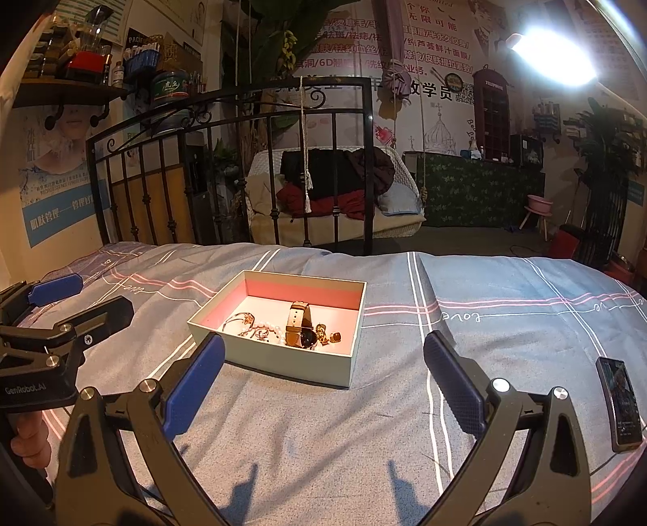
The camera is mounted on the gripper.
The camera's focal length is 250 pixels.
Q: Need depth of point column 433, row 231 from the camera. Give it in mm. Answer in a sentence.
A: Point column 433, row 231 lies at roughly 2203 mm from the camera.
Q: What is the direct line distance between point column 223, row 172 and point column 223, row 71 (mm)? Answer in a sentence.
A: distance from point column 223, row 172 to point column 223, row 71 is roughly 1120 mm
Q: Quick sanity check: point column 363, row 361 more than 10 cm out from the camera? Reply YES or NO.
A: YES
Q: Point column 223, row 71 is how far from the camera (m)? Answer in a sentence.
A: From the lens, point column 223, row 71 is about 1.809 m away.
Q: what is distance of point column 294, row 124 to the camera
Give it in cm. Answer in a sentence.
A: In camera coordinates, point column 294, row 124 has a depth of 224.3 cm.
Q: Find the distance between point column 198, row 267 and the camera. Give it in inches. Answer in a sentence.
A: The distance between the lens and point column 198, row 267 is 19.5 in.
